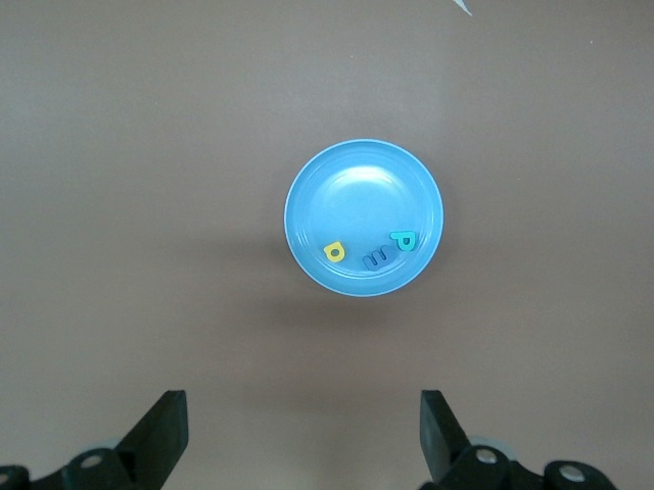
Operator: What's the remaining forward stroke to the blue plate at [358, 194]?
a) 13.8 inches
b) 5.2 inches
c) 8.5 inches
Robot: a
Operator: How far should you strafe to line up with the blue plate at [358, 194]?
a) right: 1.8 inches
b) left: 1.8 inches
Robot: a
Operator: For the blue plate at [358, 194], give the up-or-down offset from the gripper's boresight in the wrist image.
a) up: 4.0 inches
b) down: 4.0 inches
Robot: a
